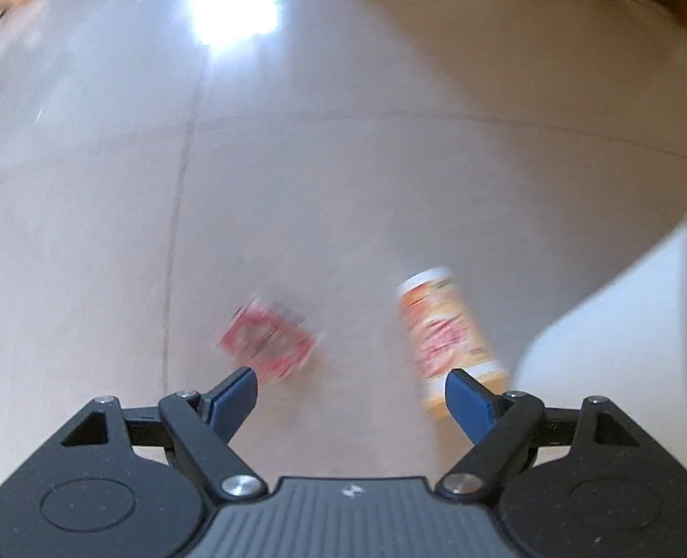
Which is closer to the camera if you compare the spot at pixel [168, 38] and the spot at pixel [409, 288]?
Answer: the spot at pixel [409, 288]
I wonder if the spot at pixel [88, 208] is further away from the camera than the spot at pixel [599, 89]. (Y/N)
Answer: N
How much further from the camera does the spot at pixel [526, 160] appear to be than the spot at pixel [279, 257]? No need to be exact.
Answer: approx. 85 mm
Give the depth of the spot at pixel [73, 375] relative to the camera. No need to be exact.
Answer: approx. 350 mm
